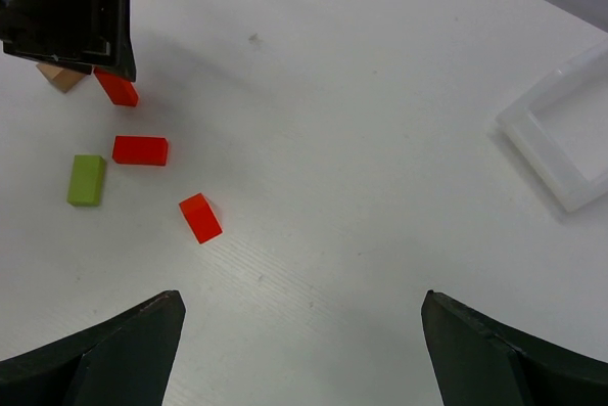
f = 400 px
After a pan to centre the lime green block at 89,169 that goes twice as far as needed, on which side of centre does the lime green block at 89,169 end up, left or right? right
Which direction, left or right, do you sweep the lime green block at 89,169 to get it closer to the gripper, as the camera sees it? right
